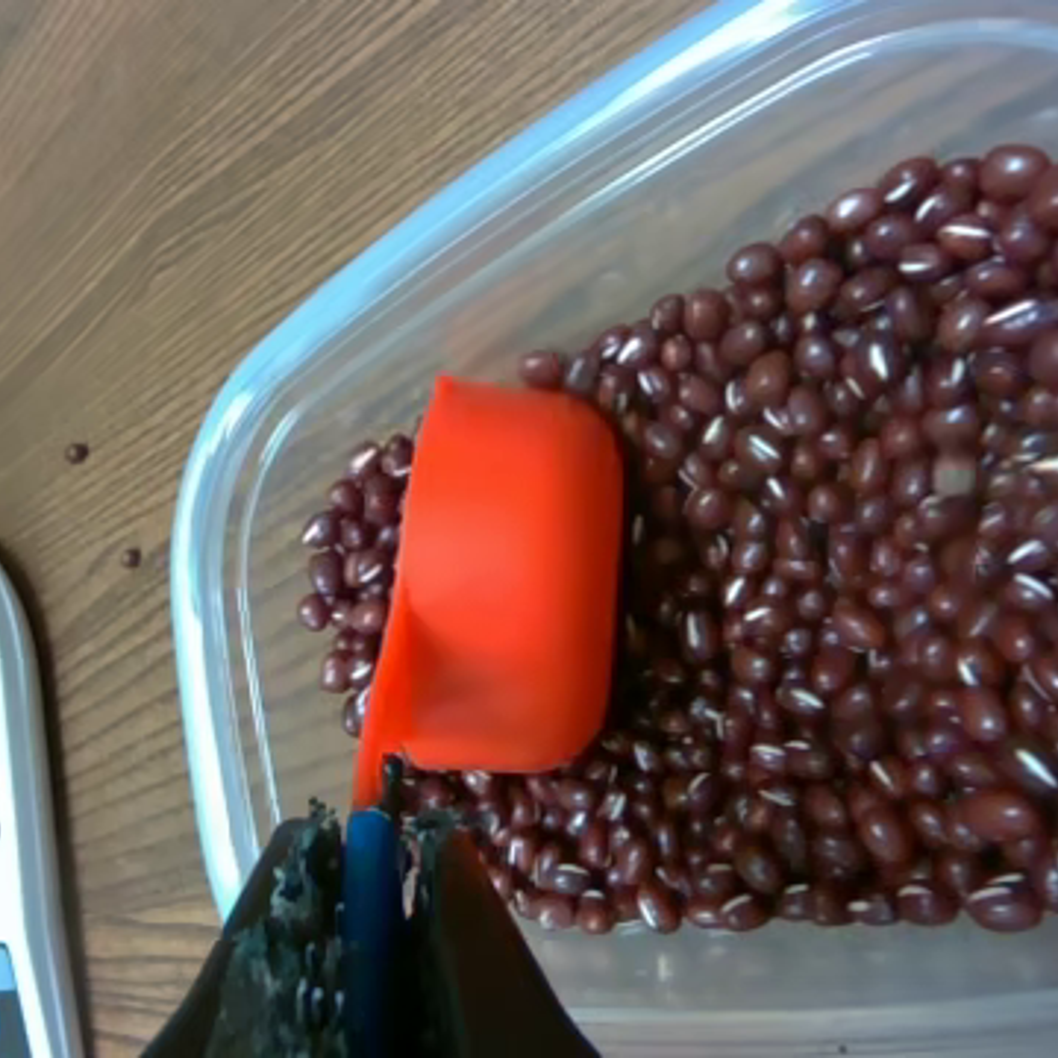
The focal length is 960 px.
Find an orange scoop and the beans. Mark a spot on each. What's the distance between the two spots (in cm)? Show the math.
Orange scoop: at (498, 574), depth ≈ 13.0 cm
Beans: at (941, 530), depth ≈ 12.2 cm
Gap in the image plane ≈ 5.7 cm
Depth gap = 13.0 − 12.2 = 0.8 cm
Straight-line distance = √(gap in the image plane² + depth gap²) = √(5.7² + 0.8²) = 5.8 cm
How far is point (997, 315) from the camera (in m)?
0.12
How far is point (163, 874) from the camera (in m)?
0.29
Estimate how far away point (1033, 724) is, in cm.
11.0
